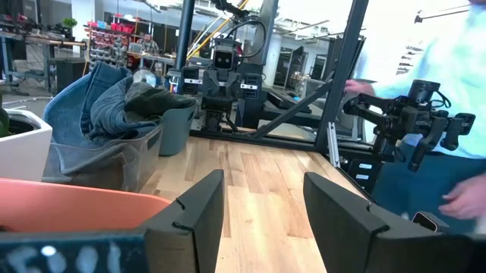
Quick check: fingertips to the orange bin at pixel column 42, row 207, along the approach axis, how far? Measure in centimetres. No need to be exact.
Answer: 8 centimeters.
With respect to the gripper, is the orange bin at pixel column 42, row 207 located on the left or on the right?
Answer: Left.
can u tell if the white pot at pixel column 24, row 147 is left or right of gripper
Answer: Left.
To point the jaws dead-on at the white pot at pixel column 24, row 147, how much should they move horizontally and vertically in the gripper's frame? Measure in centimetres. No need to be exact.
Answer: Left: 28 centimeters / down: 6 centimeters.
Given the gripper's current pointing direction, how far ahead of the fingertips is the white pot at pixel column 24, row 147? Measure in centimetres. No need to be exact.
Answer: 18 centimeters.
